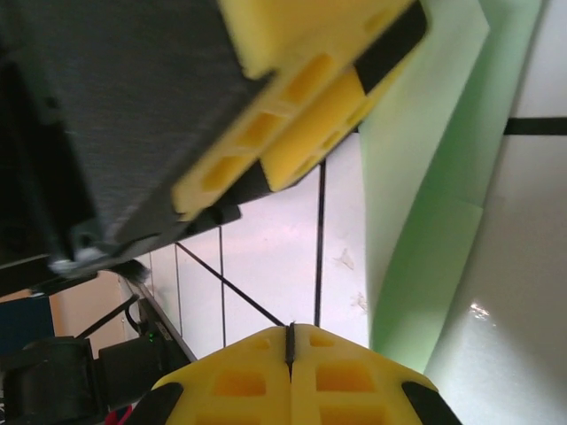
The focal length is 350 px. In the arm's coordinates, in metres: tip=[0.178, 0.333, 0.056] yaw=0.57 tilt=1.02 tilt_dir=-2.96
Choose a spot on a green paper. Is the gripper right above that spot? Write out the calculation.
Green paper: at (426, 221)
Spot straight below the gripper: (398, 307)
Gap right in the image: about 0.009 m
Gap up in the image: about 0.030 m
Image right, in the arm's axes = (cos(yaw), sin(yaw)) = (cos(0.57), sin(0.57)) = (0.842, 0.540)
Image up, in the arm's axes = (-sin(yaw), cos(yaw)) = (-0.540, 0.842)
Move = gap right * image right + gap up * image up = 0.009 * (0.842, 0.540) + 0.030 * (-0.540, 0.842) = (-0.009, 0.030) m
Target = tip + move = (0.178, 0.333) + (-0.009, 0.030) = (0.169, 0.363) m
Length of the move = sqrt((-0.009)^2 + 0.030^2) = 0.031 m
Lined up (within 0.02 m)? 0.031 >= 0.02, so no
